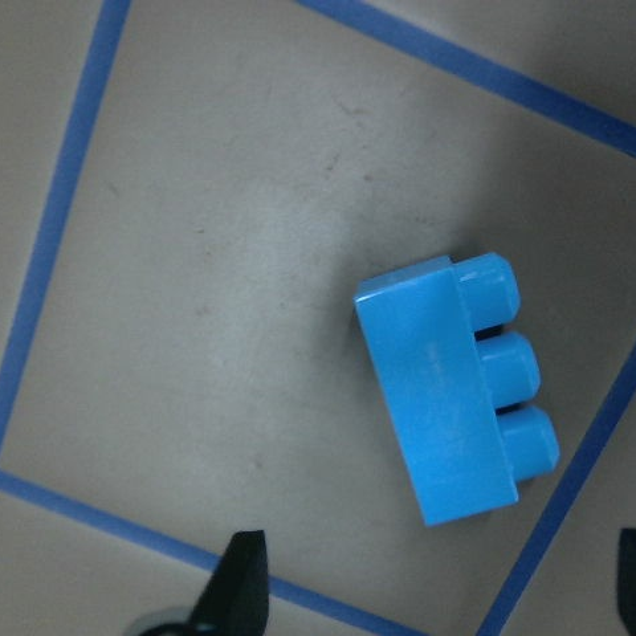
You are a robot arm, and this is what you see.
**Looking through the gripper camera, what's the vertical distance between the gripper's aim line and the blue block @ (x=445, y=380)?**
Up by 2.8 cm.

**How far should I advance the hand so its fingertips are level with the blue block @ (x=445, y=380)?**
6.8 cm.

